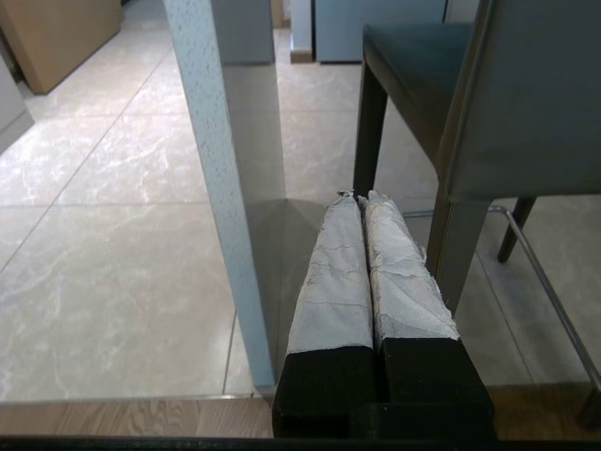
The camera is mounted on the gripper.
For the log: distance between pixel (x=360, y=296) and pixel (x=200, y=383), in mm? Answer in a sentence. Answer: A string stretched from pixel (x=360, y=296) to pixel (x=200, y=383) would measure 811 mm.
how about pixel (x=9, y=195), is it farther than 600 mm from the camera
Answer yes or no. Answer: Yes.
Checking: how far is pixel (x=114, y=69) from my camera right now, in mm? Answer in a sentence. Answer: From the viewpoint of this photo, pixel (x=114, y=69) is 2133 mm away.
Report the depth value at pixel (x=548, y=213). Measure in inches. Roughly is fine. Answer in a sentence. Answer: Pixel (x=548, y=213) is at a depth of 45 in.
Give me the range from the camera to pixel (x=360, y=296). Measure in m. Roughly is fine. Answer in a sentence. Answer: The distance between the lens and pixel (x=360, y=296) is 0.09 m.
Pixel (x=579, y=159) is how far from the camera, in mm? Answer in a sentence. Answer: Looking through the camera, pixel (x=579, y=159) is about 326 mm away.
